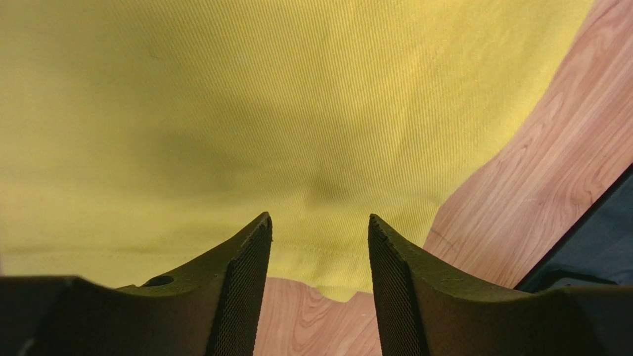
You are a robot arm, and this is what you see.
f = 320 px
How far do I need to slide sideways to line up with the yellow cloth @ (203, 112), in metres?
0.064 metres to the left
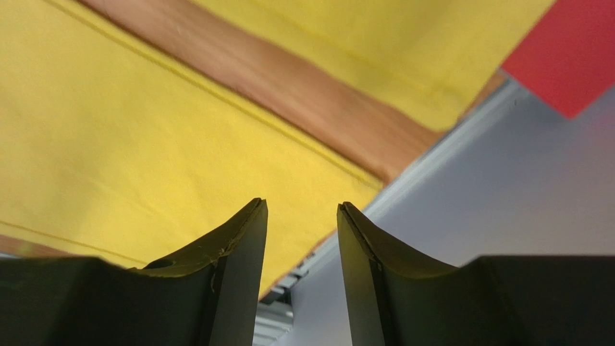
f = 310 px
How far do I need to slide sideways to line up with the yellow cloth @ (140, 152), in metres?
0.119 metres to the left
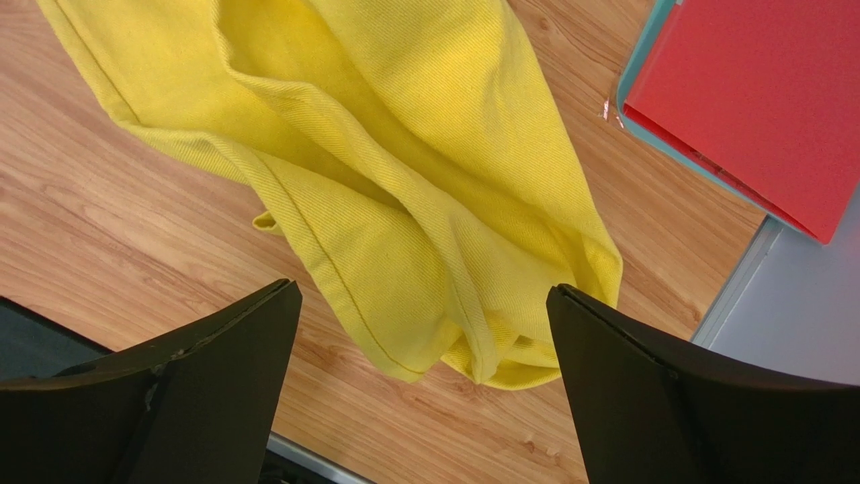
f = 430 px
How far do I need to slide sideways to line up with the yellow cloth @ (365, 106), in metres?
0.038 metres to the left
